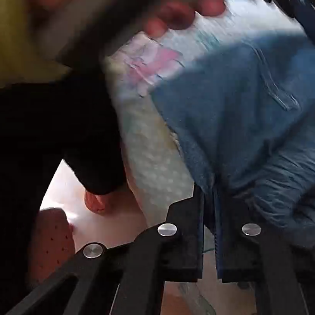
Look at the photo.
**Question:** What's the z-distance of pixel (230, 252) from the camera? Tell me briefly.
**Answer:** 7.2 centimetres, roughly.

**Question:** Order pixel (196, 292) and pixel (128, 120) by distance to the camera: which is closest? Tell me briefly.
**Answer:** Closer: pixel (196, 292)

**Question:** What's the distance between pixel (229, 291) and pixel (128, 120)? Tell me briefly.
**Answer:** Close to 14.5 centimetres.

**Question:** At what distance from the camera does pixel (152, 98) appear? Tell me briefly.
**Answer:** It's about 15.0 centimetres away.

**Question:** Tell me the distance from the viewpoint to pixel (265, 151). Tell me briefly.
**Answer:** The depth is 11.1 centimetres.

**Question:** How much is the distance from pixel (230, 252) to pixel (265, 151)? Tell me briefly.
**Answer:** approx 6.0 centimetres

